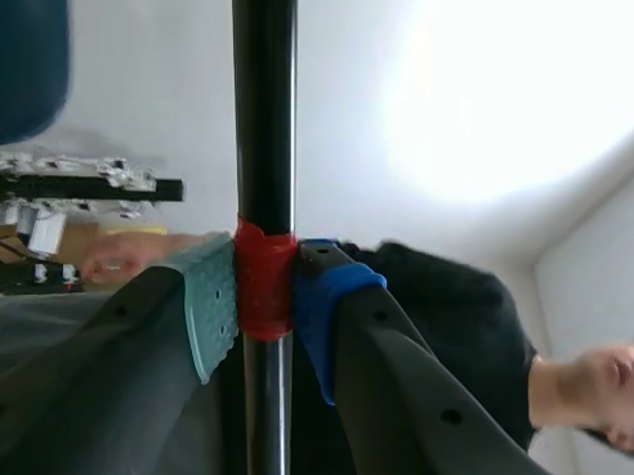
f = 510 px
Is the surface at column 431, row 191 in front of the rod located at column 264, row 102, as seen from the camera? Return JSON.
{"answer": false}
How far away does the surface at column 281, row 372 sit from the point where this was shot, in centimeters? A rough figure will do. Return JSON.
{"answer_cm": 13}
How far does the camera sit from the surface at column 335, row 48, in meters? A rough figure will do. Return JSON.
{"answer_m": 1.47}
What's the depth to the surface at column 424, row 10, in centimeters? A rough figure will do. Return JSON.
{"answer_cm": 138}
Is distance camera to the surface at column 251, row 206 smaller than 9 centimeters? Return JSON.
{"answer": false}
